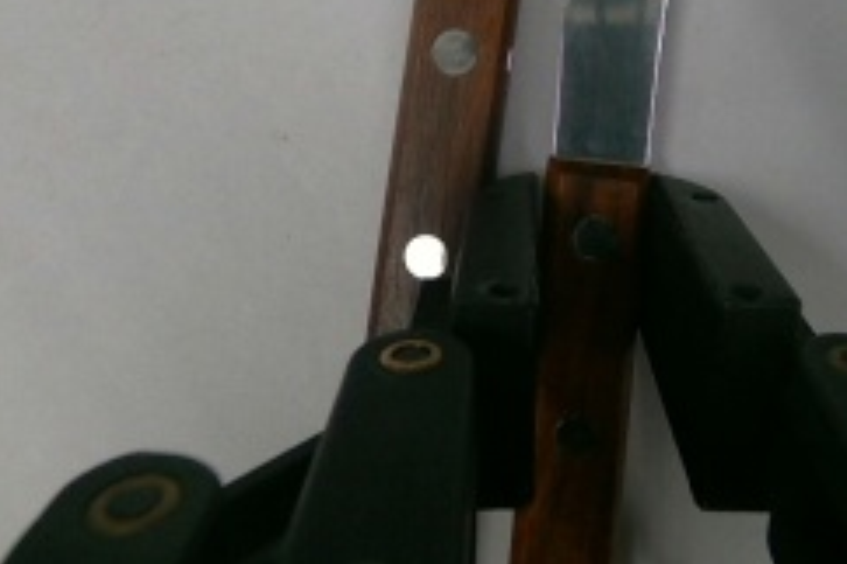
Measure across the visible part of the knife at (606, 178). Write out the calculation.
Real size ≈ 1.1 cm
Opposite edges: (546, 173), (644, 182)
Apparent size = sqrt((644 - 546)^2 + (182 - 173)^2) = 98 px
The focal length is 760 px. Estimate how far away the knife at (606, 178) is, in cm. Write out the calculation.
Distance = focal length * real size / apparent size = 760 * 1.1 / 98 = 8.5 cm
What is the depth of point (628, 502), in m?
0.113
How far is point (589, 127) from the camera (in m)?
0.086
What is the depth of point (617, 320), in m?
0.087
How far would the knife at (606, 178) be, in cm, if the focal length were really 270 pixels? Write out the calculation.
Distance = focal length * real size / apparent size = 270 * 1.1 / 98 = 3.0 cm
